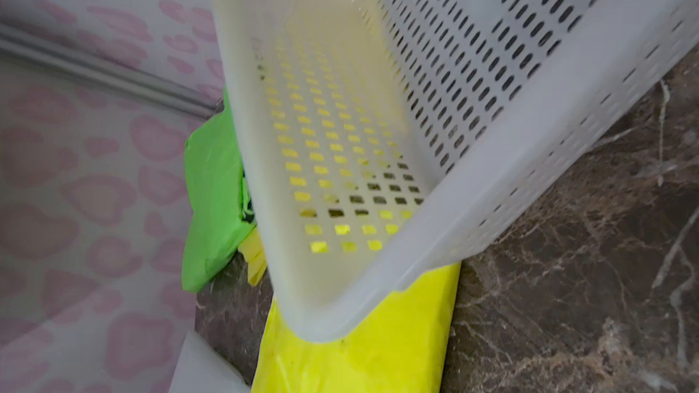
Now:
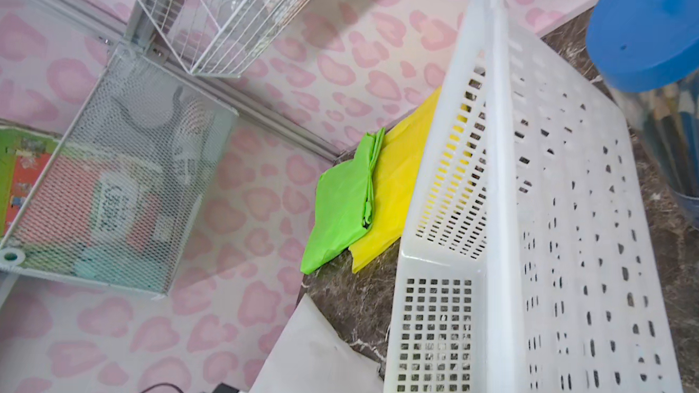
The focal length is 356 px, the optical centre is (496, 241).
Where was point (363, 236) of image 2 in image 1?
[249, 233]
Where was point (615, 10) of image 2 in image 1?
out of view
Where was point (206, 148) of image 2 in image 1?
out of view
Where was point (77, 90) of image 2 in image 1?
out of view
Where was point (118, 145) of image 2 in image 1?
out of view
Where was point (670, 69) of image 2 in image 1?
out of view
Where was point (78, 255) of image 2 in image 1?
out of view
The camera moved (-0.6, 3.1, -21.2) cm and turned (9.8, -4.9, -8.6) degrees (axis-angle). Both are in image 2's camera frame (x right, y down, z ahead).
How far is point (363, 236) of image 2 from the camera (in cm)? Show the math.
In image 1: (249, 233)
Lens distortion: small
Without the rotation = (249, 233) rotated by (-9.8, 4.9, 8.6) degrees = (290, 260)
Parallax in x = 290 - 363 = -73 px
Pixels from centre = 290 - 496 = -206 px
Depth = (focal length · move right - pixels from centre · move ahead) / parallax = (356 · (-0.6) - (-206) · (-21.2)) / (-73) = (-213.6 - 4367.2) / (-73) = -4580.8 / (-73) = 62.8 cm
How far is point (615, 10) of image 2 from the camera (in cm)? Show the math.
In image 1: out of view, so can't triangulate
Depth by eye ≈ 17.8 cm
